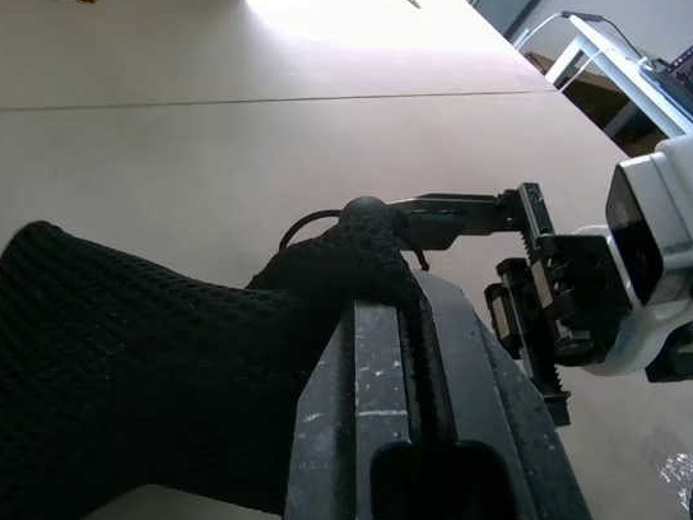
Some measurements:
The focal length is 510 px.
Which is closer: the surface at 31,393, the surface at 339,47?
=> the surface at 31,393
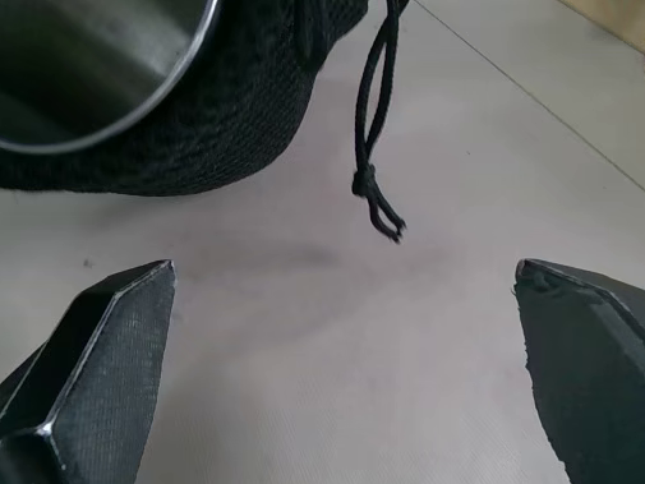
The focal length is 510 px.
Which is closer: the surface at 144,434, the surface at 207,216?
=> the surface at 144,434
